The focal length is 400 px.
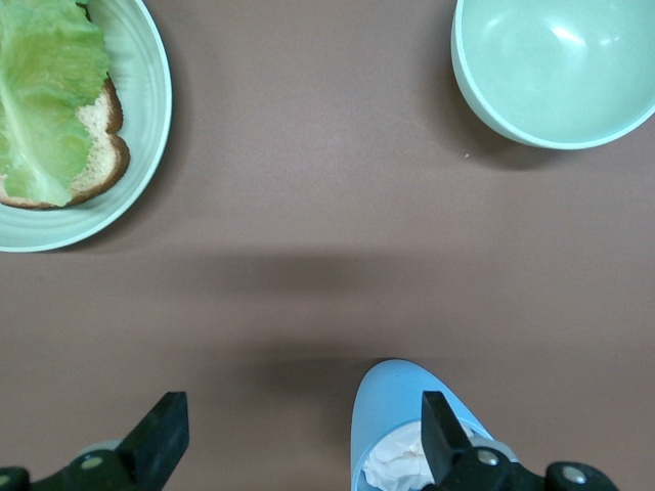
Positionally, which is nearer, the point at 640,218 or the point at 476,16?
the point at 476,16

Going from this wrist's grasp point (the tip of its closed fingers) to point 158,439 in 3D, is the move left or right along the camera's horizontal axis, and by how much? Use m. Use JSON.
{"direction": "left", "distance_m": 0.045}

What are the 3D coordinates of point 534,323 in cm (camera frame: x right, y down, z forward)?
(15.0, 5.4, 29.1)

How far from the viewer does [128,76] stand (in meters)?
0.261

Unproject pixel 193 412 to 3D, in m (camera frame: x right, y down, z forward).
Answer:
(-0.101, 0.120, 0.291)

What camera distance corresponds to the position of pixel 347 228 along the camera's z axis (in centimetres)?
28.0

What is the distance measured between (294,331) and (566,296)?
201 mm

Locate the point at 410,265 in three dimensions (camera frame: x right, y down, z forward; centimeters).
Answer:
(5.7, 1.1, 28.4)

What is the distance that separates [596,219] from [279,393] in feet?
0.860

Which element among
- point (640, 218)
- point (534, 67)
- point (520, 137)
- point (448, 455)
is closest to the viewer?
point (448, 455)

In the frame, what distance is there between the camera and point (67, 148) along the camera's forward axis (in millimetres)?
236

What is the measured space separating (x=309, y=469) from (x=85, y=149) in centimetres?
27.0

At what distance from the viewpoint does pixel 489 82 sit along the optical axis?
25.7cm

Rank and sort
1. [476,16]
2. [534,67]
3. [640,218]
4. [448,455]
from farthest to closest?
1. [640,218]
2. [534,67]
3. [476,16]
4. [448,455]

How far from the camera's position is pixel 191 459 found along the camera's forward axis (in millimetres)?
295

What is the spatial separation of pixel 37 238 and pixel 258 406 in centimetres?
18.9

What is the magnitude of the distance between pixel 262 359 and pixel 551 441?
0.229 m

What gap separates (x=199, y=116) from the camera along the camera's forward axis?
269 millimetres

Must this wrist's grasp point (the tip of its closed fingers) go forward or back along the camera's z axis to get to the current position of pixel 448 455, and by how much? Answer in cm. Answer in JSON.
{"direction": "back", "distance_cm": 5.1}

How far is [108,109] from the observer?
0.251 metres

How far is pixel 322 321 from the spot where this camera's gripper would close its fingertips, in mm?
123

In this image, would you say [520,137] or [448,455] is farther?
[520,137]

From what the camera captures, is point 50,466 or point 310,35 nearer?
point 310,35

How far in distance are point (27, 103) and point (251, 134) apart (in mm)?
131

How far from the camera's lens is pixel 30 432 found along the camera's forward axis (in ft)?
0.950

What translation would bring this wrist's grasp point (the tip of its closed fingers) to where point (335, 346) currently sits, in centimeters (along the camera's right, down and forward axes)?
(1.4, 0.8, 12.4)

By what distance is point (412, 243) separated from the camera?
0.282 m
